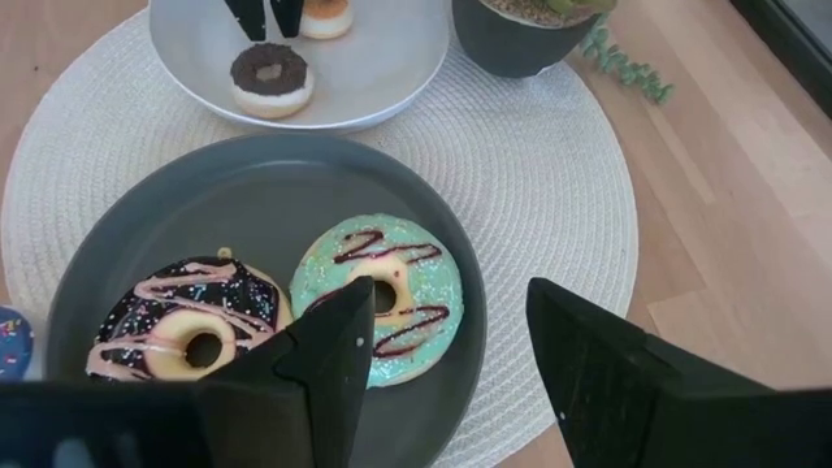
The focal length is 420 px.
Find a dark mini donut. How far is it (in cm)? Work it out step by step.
Pixel: (264, 56)
Endpoints: (232, 69), (307, 69)
Apparent span = 307 − 232 = 75 px
Actual span ≈ 4.5 cm
Depth = focal length × actual span / apparent span = 420 × 4.5 / 75 = 25.2 cm
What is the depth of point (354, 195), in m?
0.244
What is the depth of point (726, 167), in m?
0.307
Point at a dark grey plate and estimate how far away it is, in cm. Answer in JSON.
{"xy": [252, 195], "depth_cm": 23.6}
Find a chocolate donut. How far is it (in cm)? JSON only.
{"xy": [206, 297], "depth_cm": 18.0}
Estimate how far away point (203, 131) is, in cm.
25.5
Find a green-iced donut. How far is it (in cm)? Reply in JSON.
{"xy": [377, 246], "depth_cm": 20.4}
